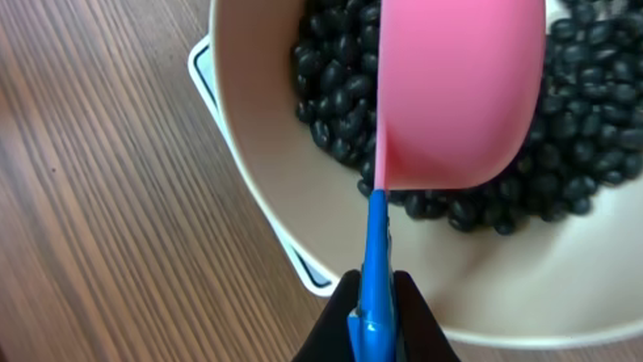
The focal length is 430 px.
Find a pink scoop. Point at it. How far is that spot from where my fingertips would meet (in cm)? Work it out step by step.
Where the fingertips would meet: pixel (377, 291), depth ≈ 9.5 cm
Pink scoop: pixel (463, 16), depth ≈ 9.2 cm
Forward = object depth - fingertip depth = 9.2 - 9.5 = -0.3 cm
Right of the fingertips ≈ 1.9 cm
Down from the fingertips ≈ -6.1 cm
Straight-line distance = sqrt(forward^2 + right^2 + down^2) = sqrt((-0.3)^2 + 1.9^2 + (-6.1)^2) = 6.4 cm
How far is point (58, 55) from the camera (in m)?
0.28
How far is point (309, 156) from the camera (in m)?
0.15
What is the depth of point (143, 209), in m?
0.27
